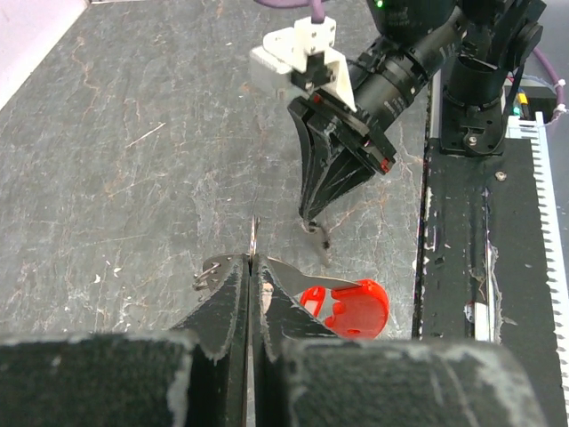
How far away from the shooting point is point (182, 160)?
0.524 metres

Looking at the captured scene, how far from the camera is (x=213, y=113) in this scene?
568 millimetres

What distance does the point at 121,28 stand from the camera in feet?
2.416

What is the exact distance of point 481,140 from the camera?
0.474 meters

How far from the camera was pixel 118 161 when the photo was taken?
53.6cm

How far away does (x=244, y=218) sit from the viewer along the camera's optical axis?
1.514ft

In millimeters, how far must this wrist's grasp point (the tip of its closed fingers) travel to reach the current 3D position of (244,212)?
321

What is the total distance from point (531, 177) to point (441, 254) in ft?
0.474

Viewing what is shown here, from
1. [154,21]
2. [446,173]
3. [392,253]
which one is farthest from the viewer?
[154,21]

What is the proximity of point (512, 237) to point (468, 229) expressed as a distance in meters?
0.041

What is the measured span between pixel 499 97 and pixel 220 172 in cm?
36.6

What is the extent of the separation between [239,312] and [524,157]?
478 millimetres

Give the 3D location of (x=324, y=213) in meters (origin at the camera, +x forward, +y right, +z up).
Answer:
(0.453, 0.045, -0.001)

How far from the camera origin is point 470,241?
41.6cm

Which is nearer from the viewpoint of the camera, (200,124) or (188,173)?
(188,173)

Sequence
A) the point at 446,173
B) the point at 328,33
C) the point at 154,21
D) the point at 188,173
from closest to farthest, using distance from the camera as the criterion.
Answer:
the point at 328,33 < the point at 446,173 < the point at 188,173 < the point at 154,21

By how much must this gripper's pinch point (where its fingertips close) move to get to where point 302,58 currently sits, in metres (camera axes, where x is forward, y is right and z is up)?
(0.090, 0.024, 0.115)

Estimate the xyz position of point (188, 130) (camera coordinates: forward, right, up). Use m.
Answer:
(0.555, -0.143, 0.122)

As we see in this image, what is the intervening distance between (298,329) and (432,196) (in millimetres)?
408

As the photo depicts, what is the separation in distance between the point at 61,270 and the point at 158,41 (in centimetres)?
46.2

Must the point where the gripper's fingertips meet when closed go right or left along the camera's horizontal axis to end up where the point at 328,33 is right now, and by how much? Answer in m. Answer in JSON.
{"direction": "right", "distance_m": 0.039}

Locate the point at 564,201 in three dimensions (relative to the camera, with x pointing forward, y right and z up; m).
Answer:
(0.429, 0.297, 0.013)

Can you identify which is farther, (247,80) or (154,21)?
(154,21)

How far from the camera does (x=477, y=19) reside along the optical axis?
32.6 centimetres

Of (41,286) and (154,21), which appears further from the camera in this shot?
(154,21)

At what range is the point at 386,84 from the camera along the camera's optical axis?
30.6cm

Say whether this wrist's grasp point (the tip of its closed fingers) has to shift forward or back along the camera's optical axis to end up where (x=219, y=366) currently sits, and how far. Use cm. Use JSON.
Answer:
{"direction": "back", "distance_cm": 10.7}
